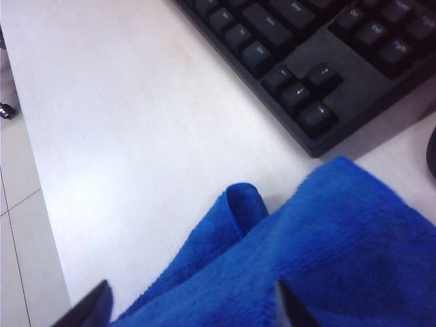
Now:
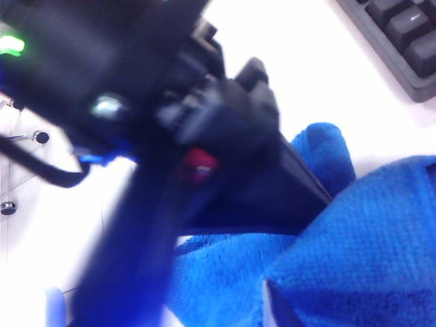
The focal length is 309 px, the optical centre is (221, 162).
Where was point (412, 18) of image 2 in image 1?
[298, 93]
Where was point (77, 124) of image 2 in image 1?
moved
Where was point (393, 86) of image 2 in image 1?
[294, 145]
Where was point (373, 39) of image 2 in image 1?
[271, 109]
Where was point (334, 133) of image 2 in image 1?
[251, 191]
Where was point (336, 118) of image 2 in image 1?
[253, 176]
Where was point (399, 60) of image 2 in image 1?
[294, 126]
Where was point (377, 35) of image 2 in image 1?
[274, 106]
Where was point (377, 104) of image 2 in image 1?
[284, 161]
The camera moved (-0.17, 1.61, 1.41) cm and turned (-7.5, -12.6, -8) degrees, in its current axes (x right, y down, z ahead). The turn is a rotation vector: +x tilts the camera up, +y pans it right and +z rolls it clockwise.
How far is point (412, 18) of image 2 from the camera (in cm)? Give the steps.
In image 1: (298, 93)
Lens distortion: small
With the camera's turn undone = (298, 93) rotated by (7.5, 12.6, 8) degrees = (394, 59)
Disparity in y = 59 - 18 = 41 px
Pixels from centre = 59 - 162 = -103 px
Depth = (focal length * move down - pixels from centre * move ahead) / disparity = (309 * 1.61 - (-103) * 1.41) / 41 = (497.49 - (-145.23)) / 41 = 642.72 / 41 = 15.7 cm
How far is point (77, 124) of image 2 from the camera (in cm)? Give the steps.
In image 1: it moved, so can't triangulate
Depth: about 9.4 cm
